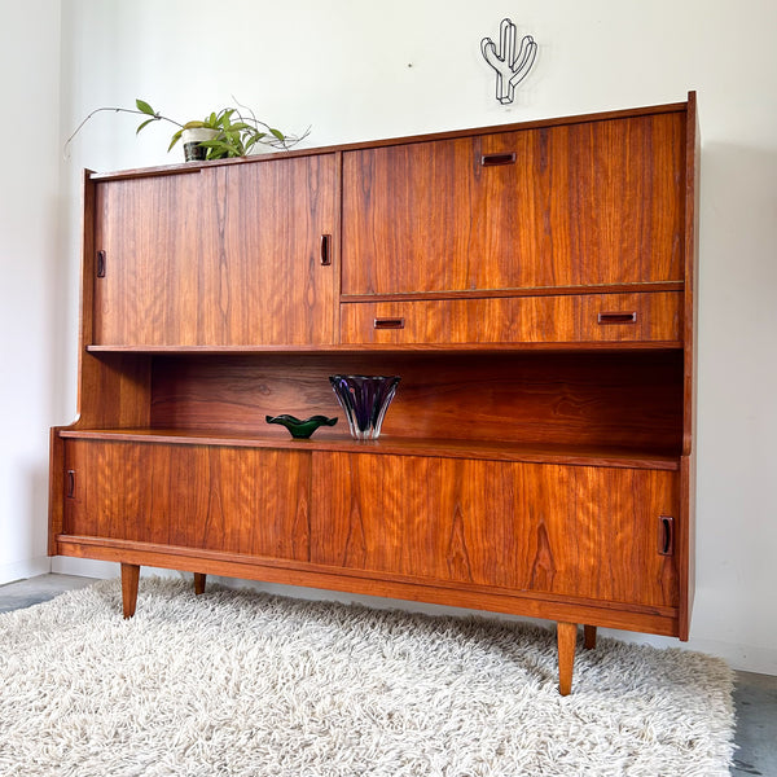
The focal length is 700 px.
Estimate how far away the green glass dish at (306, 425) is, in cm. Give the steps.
Edge pixels: (265, 422), (337, 423)
Physical span ≈ 19.5 cm
Span in the image = √((337 − 265)² + (423 − 422)²) = 72 px
Distance = focal length × physical span ÷ span in the image = 700 × 19.5 ÷ 72 = 189.6 cm
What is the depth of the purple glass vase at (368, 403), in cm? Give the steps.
Edge pixels: (329, 380), (400, 380)
Physical span ≈ 19.8 cm
Span in the image = 400 − 329 = 71 px
Distance = focal length × physical span ÷ span in the image = 700 × 19.8 ÷ 71 = 195.2 cm
